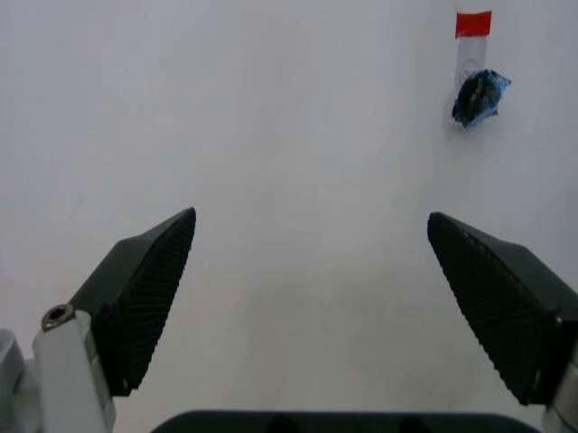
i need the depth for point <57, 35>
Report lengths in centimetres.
About 41.3 centimetres

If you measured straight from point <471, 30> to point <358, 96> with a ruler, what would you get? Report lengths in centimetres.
About 17.5 centimetres

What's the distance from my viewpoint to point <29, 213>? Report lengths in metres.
About 0.473 metres

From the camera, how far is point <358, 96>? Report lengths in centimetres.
About 44.1 centimetres

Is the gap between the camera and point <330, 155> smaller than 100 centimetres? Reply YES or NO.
YES

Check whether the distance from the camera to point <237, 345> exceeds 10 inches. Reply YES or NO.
YES

